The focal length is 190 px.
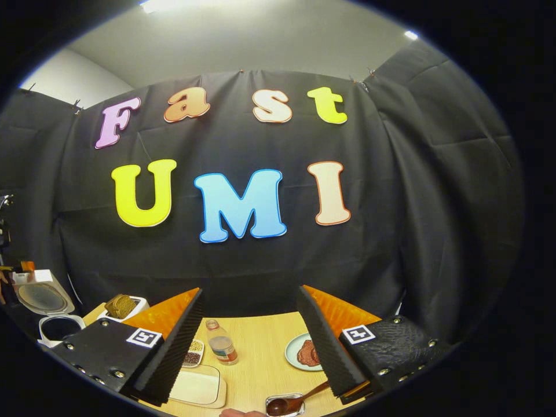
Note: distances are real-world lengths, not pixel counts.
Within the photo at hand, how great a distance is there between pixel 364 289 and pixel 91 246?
4.405 ft

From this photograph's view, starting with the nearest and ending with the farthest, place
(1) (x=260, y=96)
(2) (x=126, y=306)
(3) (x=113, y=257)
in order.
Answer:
1. (2) (x=126, y=306)
2. (3) (x=113, y=257)
3. (1) (x=260, y=96)

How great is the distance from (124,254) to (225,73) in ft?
3.84

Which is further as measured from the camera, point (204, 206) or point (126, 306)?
point (204, 206)

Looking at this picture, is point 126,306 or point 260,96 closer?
point 126,306

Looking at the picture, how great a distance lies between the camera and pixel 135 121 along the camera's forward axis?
61.3 centimetres

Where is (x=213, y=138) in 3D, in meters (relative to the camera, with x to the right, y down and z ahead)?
(-0.262, -0.338, 0.707)

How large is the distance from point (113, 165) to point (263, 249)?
0.81m

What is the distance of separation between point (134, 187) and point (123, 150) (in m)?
0.23

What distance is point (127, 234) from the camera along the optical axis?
23.59 inches

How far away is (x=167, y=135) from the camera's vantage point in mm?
655

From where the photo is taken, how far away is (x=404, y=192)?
752 millimetres

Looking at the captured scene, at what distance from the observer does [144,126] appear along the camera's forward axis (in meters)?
0.63

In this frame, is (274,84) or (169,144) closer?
(169,144)

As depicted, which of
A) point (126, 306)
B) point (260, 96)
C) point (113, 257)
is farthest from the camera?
point (260, 96)

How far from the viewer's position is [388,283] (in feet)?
2.45

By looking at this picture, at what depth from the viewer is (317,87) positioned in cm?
85.0

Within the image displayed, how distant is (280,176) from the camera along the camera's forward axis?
0.75 m

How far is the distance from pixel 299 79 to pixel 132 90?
969 millimetres

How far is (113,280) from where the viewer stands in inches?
22.15

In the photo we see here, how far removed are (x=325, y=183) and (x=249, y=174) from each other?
32.4 centimetres

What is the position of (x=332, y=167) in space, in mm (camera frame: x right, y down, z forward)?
(247, -205, 798)

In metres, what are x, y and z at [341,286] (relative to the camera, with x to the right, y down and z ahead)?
(0.302, 0.390, 0.744)
